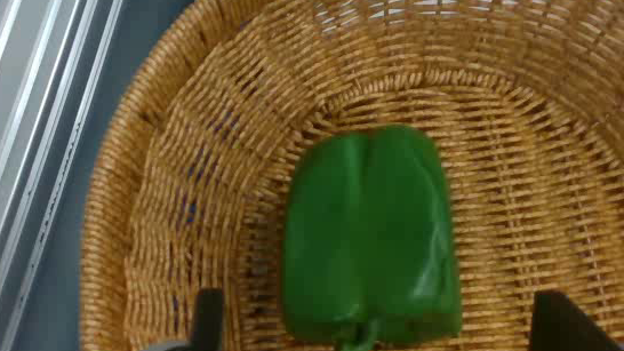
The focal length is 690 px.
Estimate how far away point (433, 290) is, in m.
0.241
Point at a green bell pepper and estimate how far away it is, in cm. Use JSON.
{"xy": [373, 237], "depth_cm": 24.6}
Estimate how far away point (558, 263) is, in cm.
28.7
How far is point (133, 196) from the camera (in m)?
0.278
